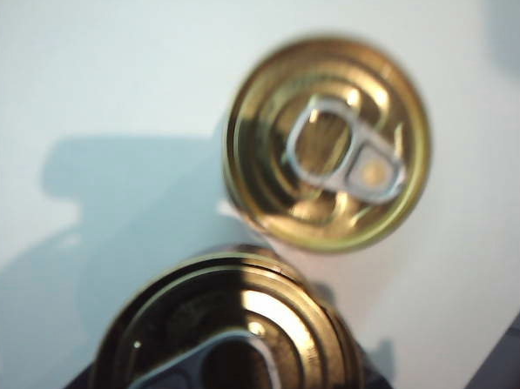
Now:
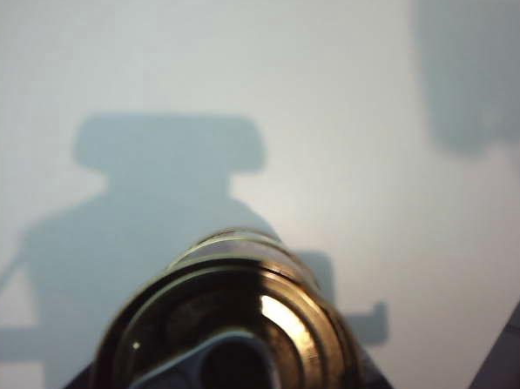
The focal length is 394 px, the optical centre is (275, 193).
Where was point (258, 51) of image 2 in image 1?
out of view
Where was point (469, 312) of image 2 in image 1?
[515, 242]
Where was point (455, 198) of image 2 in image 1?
[511, 122]
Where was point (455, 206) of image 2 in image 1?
[512, 130]
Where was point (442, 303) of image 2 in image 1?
[490, 228]
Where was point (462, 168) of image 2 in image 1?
out of view
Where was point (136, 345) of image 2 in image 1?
on the gripper
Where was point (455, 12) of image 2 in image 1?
out of view
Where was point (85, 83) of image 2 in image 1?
out of view
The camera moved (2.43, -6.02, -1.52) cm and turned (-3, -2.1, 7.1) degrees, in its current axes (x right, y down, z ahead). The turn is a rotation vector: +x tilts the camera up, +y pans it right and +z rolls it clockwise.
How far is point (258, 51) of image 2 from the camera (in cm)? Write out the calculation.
Same point in image 1: out of view, so can't triangulate
Depth ≈ 19.1 cm
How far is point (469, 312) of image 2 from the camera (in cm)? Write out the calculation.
Same point in image 1: (515, 242)
Lens distortion: small
Corrected for the turn = (515, 242) rotated by (3, 2.1, -7.1) degrees = (537, 191)
Disparity in y = 191 - 312 = -121 px
Pixels from centre = 191 - 193 = -2 px
Depth = (focal length × move down - pixels from centre × move ahead) / disparity = (394 × (-6.02) - (-2) × (-1.52)) / (-121) = (-2371.88 - 3.04) / (-121) = -2374.92 / (-121) = 19.6 cm
